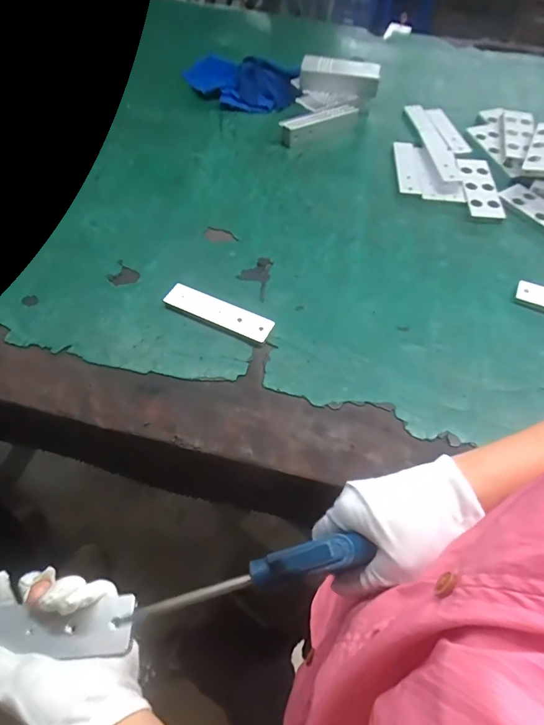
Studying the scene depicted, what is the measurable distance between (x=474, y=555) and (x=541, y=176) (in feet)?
2.469

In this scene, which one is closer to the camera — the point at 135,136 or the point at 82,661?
the point at 82,661

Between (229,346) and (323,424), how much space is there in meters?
0.160

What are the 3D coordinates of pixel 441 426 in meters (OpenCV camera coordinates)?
(0.203, 0.077, 0.507)

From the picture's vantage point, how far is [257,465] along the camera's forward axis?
47.9 cm

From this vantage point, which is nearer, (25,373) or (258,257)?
(25,373)

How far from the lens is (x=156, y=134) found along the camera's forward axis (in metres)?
0.815

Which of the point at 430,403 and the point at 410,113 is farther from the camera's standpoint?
the point at 410,113

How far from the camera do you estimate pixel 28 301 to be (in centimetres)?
58.2

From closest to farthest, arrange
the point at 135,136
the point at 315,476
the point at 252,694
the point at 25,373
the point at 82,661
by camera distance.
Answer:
the point at 82,661, the point at 315,476, the point at 25,373, the point at 252,694, the point at 135,136

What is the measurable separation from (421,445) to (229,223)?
44.4cm

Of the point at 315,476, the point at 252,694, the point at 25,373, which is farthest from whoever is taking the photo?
the point at 252,694

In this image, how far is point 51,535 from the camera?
1.086 metres

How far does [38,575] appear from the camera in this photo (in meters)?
0.334

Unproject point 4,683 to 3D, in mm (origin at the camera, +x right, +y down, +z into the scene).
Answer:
(-178, 213, 281)

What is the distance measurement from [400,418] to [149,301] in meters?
0.371

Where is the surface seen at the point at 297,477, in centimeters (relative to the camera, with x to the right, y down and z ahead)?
(2.9, 12.8, 47.2)

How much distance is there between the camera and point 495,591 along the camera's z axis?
0.170 meters

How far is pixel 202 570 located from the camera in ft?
3.515

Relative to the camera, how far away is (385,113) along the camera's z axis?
854 mm

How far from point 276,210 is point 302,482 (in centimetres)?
44.7

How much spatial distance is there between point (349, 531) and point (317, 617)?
108 mm

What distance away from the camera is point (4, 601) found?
341mm
